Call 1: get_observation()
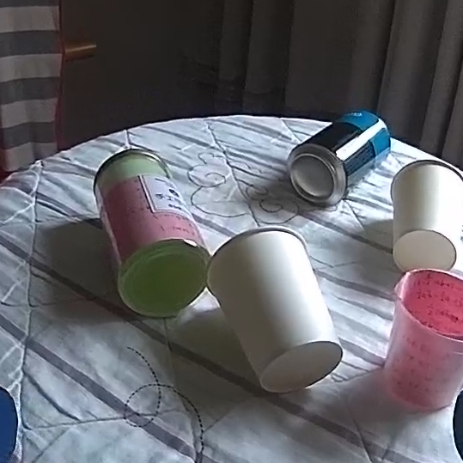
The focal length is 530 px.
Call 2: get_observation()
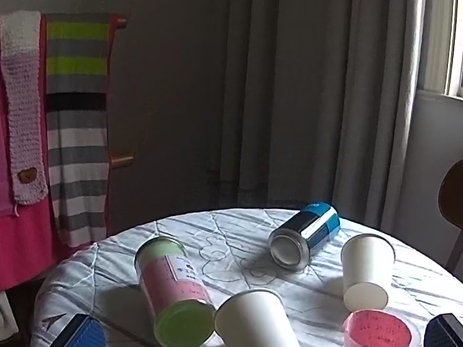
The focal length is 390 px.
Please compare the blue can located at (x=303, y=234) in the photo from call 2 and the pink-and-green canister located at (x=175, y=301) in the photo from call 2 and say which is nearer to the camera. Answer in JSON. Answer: {"value": "pink-and-green canister"}
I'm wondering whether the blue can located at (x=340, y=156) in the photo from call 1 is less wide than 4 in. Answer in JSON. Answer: {"value": true}
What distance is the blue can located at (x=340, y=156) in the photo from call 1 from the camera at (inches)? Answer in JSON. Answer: {"value_in": 18.5}
